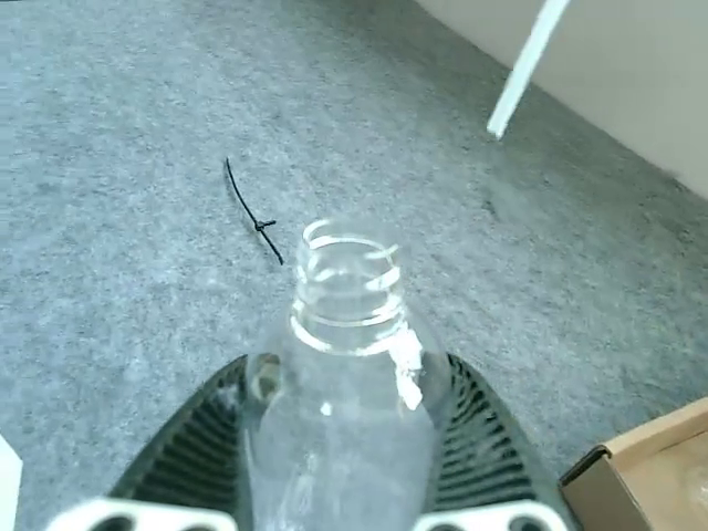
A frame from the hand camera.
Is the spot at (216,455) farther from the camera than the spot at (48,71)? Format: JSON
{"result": false}
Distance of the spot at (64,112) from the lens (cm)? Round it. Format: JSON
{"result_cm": 36}
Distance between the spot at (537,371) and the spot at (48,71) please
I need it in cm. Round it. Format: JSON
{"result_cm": 42}
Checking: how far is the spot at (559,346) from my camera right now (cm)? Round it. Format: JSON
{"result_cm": 28}
